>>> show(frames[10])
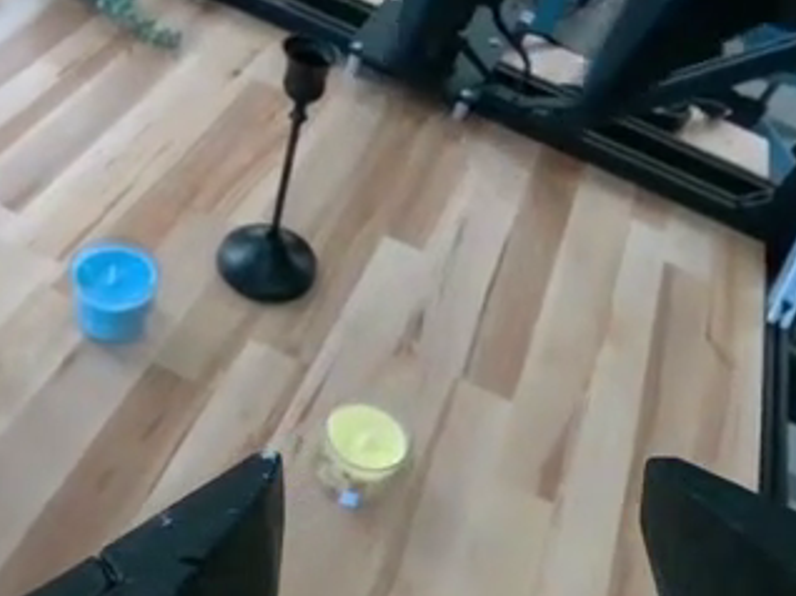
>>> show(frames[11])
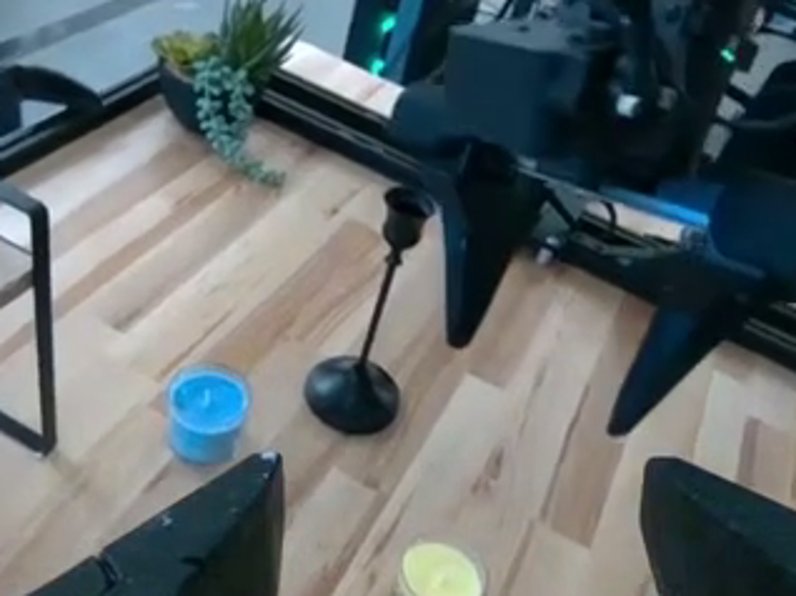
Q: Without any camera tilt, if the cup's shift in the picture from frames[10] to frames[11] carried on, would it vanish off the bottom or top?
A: bottom
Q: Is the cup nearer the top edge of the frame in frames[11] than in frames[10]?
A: no
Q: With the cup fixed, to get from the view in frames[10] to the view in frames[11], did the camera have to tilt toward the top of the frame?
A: yes
